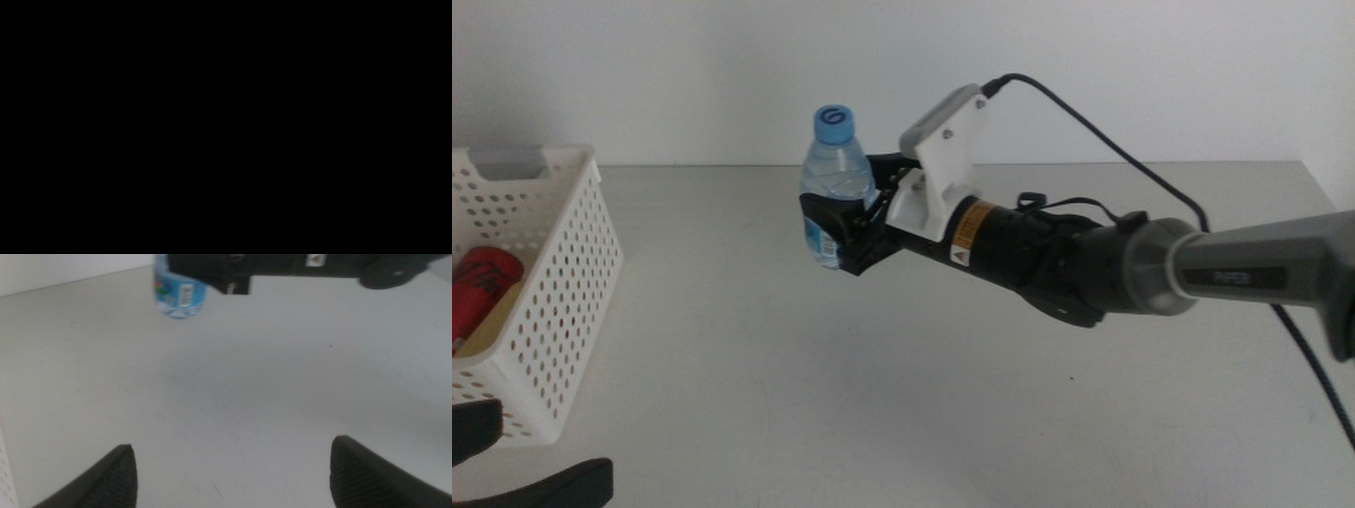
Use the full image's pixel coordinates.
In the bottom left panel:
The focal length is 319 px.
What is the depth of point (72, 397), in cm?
42.2
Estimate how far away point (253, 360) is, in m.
0.486
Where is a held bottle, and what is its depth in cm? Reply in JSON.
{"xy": [178, 289], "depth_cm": 35.0}
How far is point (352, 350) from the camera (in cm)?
51.3
